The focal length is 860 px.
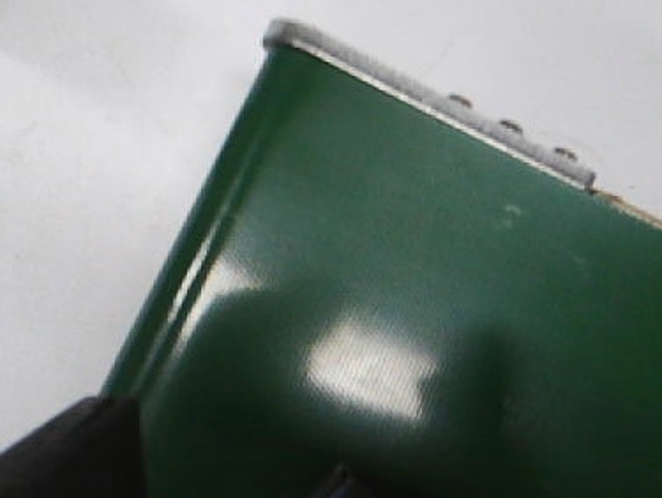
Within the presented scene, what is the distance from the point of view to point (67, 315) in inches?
10.03

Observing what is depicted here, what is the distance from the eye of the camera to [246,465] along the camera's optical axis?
0.612 ft

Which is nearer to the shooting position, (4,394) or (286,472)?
(286,472)

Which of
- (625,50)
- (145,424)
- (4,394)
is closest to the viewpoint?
(145,424)

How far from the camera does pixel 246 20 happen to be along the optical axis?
0.27 meters

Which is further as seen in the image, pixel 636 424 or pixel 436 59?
pixel 436 59

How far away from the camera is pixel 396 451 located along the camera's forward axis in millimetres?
188

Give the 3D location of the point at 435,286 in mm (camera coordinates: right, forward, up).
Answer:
(23, 191, -8)

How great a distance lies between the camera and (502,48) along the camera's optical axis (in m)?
0.27

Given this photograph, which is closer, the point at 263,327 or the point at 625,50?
the point at 263,327

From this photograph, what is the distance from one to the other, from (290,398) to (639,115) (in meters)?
0.15

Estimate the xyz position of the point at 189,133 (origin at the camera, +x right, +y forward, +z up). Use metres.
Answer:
(-0.041, 0.260, 0.034)

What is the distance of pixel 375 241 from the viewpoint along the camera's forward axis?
191 millimetres

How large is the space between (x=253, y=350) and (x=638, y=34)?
0.17 meters

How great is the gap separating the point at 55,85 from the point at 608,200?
0.524ft

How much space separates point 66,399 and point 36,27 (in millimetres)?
106

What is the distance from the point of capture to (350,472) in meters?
0.19

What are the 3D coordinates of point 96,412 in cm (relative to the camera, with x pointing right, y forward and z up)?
(-2.7, 10.4, -1.9)

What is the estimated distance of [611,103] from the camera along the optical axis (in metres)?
0.27

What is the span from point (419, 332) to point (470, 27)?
0.12m

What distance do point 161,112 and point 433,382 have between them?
12.2 cm

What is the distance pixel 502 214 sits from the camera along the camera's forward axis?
7.61 inches

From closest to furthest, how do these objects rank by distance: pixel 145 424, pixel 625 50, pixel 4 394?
pixel 145 424 → pixel 4 394 → pixel 625 50
